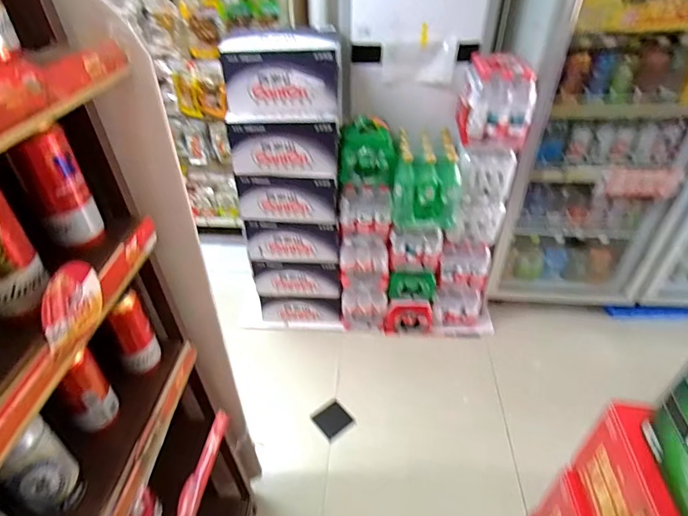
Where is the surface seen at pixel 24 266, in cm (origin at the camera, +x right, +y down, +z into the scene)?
(-32.9, 0.8, 43.4)

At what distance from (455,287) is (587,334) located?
0.684 m

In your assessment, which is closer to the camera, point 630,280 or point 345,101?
point 345,101

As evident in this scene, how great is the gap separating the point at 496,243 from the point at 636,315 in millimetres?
763

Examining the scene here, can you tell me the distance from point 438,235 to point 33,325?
1322 mm

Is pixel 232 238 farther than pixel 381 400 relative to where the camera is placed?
Yes

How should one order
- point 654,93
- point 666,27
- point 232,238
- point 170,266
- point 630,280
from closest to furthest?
1. point 170,266
2. point 666,27
3. point 654,93
4. point 630,280
5. point 232,238

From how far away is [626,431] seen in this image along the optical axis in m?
0.725

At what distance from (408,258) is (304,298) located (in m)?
0.473

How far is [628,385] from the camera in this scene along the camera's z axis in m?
1.909

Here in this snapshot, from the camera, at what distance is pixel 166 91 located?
2.007m

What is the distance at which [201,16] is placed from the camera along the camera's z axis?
1795 mm

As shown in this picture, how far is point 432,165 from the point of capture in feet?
4.448

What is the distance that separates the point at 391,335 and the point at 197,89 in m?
1.413

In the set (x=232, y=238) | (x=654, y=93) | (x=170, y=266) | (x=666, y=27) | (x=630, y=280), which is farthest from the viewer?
(x=232, y=238)

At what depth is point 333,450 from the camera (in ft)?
4.740

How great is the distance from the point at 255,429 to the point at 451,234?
95.5 centimetres

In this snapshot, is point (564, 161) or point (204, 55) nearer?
point (564, 161)

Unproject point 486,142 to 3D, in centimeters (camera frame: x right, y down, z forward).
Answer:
(43.7, -35.8, 135.2)

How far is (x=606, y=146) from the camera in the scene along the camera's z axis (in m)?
1.581

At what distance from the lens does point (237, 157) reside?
1.385 meters

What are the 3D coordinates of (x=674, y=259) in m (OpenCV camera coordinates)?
(1.280, 0.005, 1.718)

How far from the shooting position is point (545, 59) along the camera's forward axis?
1.300m
